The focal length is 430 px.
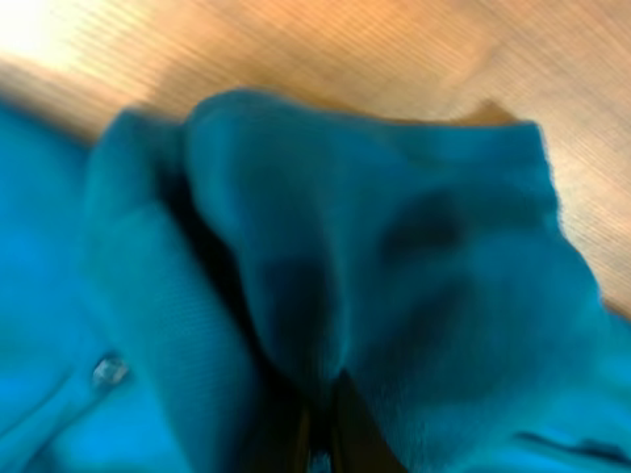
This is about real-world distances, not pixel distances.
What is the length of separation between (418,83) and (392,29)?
0.080ft

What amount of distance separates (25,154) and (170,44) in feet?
0.223

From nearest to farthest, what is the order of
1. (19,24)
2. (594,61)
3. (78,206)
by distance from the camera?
1. (19,24)
2. (78,206)
3. (594,61)

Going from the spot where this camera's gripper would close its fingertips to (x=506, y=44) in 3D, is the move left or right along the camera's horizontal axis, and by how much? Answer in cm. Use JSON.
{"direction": "right", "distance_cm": 8.1}

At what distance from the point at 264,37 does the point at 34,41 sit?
0.243ft

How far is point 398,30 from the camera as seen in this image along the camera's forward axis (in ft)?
0.548

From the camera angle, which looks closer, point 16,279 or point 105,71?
point 105,71

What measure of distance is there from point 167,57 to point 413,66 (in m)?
0.096

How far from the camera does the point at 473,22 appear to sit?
17.3 centimetres

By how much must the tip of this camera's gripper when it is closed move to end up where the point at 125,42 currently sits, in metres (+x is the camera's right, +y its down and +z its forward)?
(-0.065, -0.099, 0.049)

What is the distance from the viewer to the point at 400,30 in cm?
16.7

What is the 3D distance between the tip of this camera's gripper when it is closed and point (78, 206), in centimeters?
12.6

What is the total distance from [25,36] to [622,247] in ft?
1.021

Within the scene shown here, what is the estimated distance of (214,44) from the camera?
0.151 metres

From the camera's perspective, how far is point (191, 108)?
6.20 inches

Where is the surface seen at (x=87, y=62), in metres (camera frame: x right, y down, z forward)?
(-0.076, -0.058, 0.143)

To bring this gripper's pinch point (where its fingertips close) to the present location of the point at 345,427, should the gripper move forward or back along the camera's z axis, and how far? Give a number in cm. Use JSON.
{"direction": "back", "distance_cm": 2.9}

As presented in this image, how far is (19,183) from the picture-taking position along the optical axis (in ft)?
0.531

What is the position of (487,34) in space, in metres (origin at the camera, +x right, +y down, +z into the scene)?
(0.072, -0.085, 0.177)

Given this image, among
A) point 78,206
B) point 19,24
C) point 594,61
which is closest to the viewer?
point 19,24

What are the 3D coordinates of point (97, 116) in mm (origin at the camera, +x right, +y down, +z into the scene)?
(-76, -42, 151)

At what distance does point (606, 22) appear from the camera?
0.626 feet

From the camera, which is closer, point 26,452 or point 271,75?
point 271,75

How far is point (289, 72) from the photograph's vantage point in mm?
162

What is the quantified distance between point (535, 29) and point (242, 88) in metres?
0.129

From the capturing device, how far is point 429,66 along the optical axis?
0.176 meters

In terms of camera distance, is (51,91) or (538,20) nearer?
(51,91)
